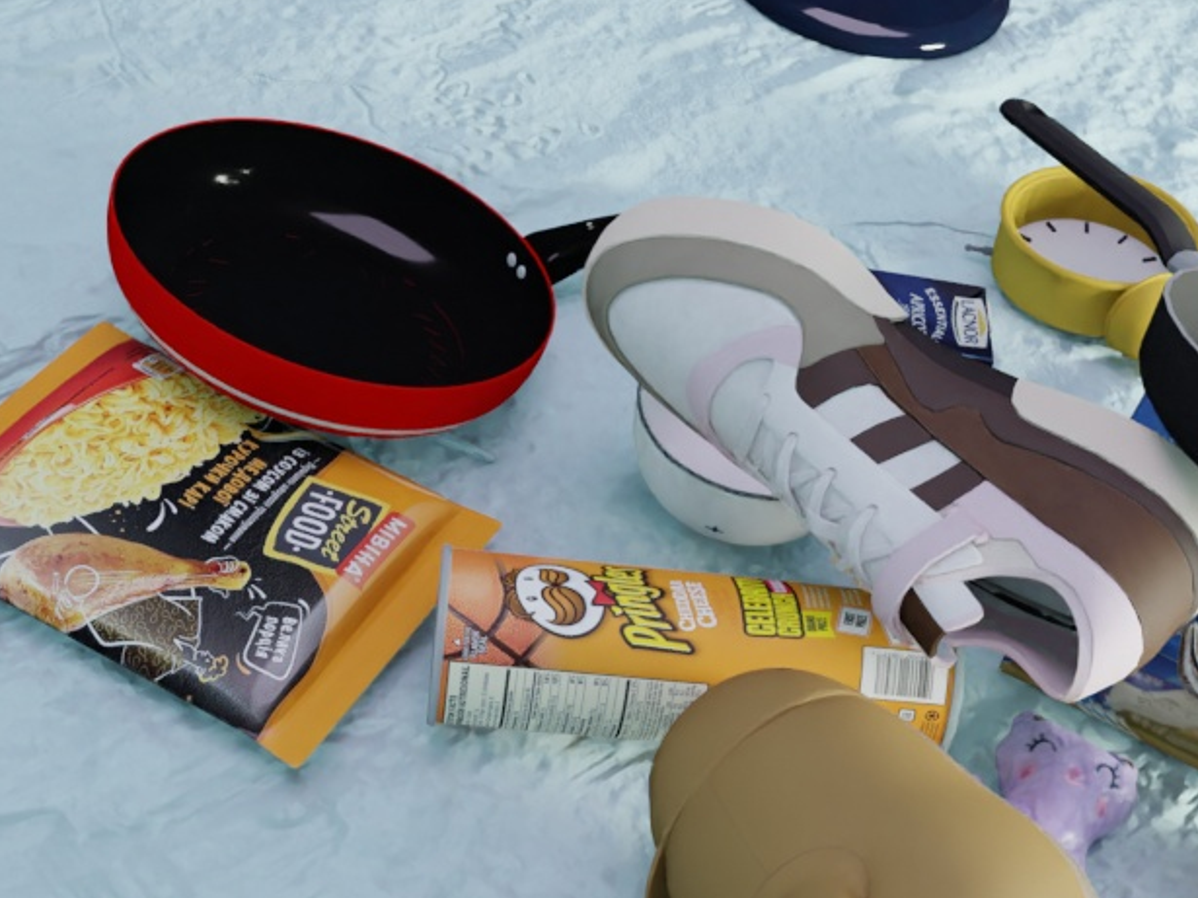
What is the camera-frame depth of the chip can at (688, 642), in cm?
75.1
